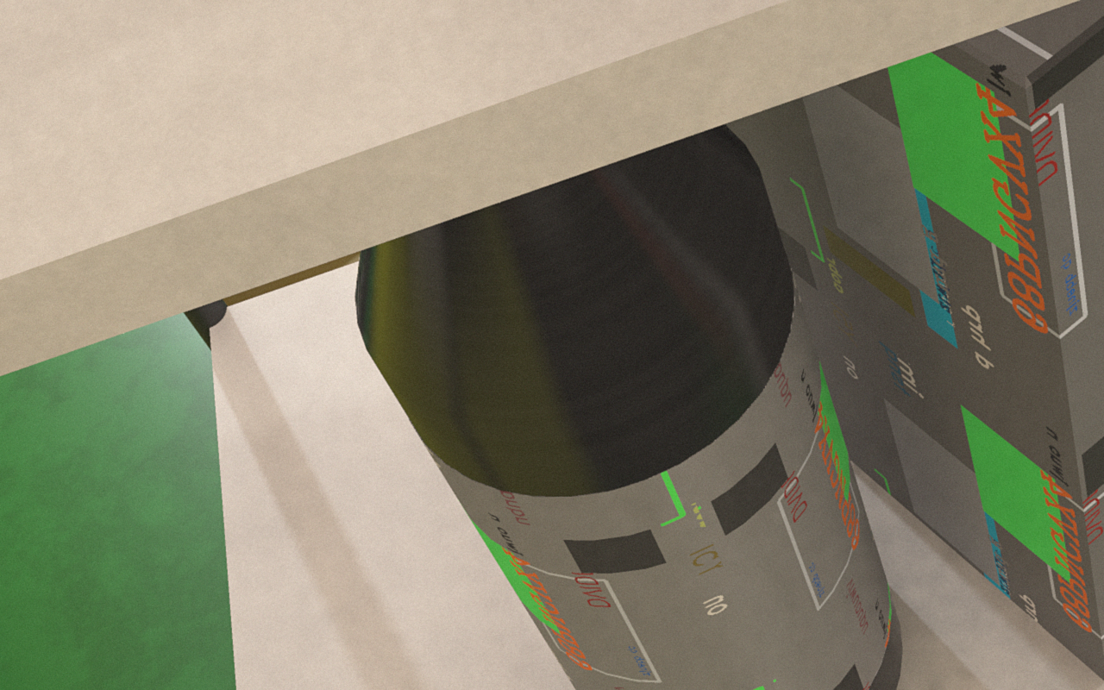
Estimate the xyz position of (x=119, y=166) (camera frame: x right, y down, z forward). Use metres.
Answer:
(-0.044, -0.018, 0.190)

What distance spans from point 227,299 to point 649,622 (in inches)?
18.88

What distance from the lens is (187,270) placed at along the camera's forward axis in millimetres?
189

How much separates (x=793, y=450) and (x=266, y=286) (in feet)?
1.65

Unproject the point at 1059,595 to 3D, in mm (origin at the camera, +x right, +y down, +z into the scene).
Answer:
(90, 44, 329)

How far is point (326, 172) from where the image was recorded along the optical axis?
0.597 ft

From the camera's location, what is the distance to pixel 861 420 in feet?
1.18

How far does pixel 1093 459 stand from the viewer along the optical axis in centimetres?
28.5

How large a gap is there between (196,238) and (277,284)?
0.58 metres

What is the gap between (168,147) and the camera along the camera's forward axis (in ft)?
0.62

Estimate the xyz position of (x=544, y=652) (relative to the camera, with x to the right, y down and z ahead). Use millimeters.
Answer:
(-1, 63, 378)

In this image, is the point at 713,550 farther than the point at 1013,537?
No

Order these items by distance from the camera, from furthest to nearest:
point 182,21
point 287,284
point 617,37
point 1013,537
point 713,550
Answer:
point 287,284
point 1013,537
point 713,550
point 182,21
point 617,37

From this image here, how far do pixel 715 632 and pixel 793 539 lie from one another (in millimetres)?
20

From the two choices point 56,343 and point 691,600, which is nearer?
point 56,343

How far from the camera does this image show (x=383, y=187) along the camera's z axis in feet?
0.61

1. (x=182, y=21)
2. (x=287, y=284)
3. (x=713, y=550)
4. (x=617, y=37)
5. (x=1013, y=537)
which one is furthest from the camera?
(x=287, y=284)

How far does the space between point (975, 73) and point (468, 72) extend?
0.08 metres

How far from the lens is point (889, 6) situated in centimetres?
17.9

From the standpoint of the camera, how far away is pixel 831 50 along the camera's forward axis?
182mm

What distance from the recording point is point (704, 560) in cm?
28.0

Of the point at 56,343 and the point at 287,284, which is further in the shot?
the point at 287,284

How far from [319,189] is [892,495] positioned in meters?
0.22
